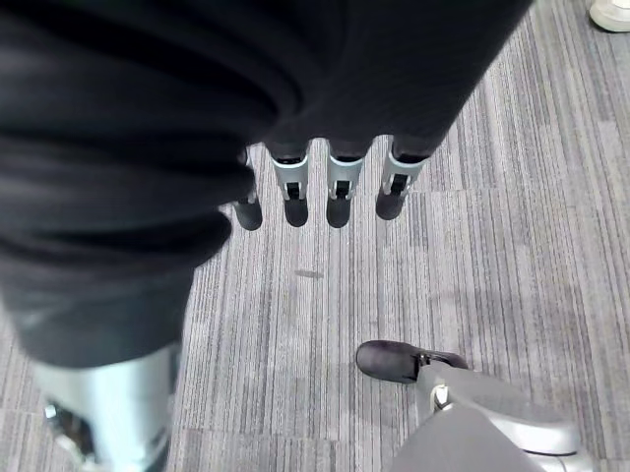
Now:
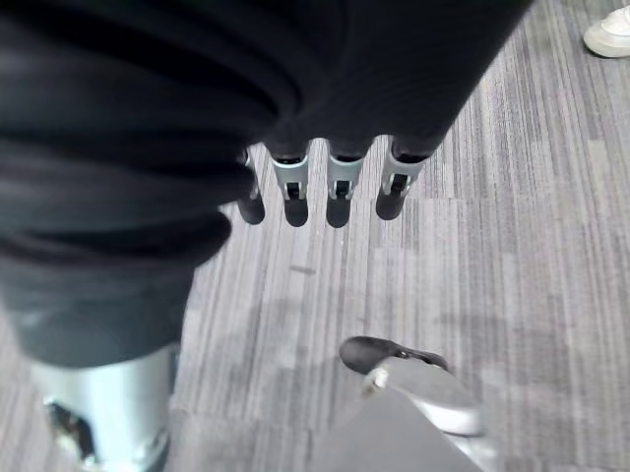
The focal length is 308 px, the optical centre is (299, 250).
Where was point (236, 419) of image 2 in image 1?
[254, 434]
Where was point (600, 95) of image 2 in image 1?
[608, 73]
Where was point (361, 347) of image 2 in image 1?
[377, 352]
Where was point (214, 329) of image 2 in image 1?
[222, 342]
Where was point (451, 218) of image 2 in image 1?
[461, 212]
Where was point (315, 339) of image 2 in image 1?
[328, 346]
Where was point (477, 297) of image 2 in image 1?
[493, 292]
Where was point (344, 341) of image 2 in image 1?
[357, 347]
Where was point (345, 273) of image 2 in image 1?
[354, 276]
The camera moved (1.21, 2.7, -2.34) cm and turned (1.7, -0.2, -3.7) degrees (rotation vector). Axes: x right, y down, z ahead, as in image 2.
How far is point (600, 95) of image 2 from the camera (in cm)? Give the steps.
In image 1: (608, 73)
Lens distortion: too large to triangulate
Depth by eye ~ 60.8 cm
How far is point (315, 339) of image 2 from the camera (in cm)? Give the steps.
In image 1: (328, 346)
Lens distortion: small
Corrected for the turn = (328, 346) rotated by (-1.7, 0.2, 3.7) degrees = (323, 358)
Parallax in y = 358 - 339 = 19 px
Pixels from centre = 358 - 250 = 108 px
Depth = (focal length * move down - pixels from centre * move ahead) / parallax = (308 * 2.7 - 108 * (-2.34)) / 19 = (831.6 - (-252.72)) / 19 = 1084.32 / 19 = 57.1 cm
